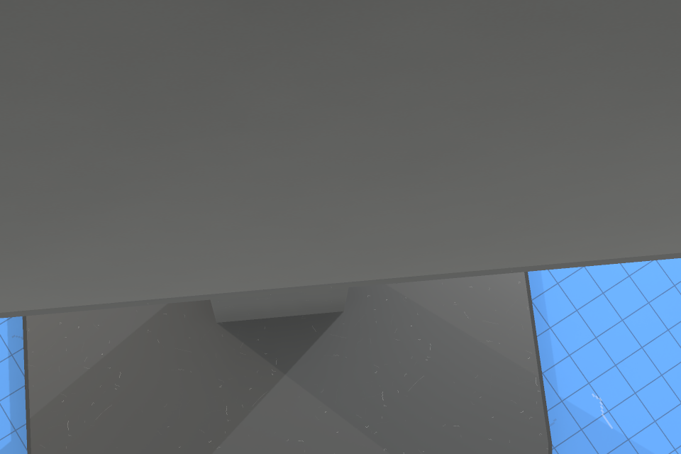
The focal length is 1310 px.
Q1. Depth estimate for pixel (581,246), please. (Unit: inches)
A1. 17.7in

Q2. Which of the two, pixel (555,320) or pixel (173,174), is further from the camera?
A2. Pixel (555,320)

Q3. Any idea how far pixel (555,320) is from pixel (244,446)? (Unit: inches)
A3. 5.8in

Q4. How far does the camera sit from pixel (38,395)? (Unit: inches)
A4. 21.6in

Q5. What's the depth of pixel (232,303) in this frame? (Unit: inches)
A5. 20.7in

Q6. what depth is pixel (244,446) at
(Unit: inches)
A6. 21.5in

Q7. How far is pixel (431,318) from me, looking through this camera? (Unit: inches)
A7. 22.2in

